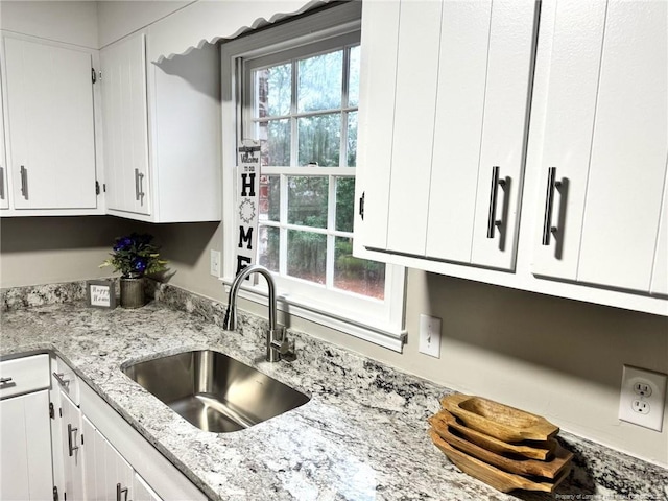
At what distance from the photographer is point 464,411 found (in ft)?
3.58

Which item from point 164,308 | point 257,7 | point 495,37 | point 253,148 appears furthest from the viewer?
point 164,308

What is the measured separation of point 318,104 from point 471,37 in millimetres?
944

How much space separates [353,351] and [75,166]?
5.48ft

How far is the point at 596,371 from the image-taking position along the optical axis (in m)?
1.03

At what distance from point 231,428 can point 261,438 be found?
533 millimetres

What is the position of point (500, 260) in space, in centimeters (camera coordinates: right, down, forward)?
(32, 2, 88)

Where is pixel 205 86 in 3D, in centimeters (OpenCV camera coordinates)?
(-57, -73, 204)

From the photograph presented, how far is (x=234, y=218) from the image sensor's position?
2068 millimetres

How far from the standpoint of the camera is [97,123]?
7.50 feet

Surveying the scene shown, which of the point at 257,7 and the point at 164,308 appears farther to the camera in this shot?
the point at 164,308

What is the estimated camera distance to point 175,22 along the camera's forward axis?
173 cm

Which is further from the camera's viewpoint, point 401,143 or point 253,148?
point 253,148

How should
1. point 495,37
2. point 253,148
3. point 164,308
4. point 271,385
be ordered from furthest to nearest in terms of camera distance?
point 164,308, point 253,148, point 271,385, point 495,37

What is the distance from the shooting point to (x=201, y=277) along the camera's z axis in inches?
90.1

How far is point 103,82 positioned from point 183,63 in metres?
0.56

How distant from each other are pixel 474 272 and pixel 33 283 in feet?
8.01

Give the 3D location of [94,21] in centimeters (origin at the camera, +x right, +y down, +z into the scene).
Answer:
(-117, -112, 223)

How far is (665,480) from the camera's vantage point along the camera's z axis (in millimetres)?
945

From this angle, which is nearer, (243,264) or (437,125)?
(437,125)

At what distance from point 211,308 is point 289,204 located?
2.18 feet

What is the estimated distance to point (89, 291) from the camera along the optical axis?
2396mm

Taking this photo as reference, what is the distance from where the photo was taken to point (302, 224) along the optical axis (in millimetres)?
1861
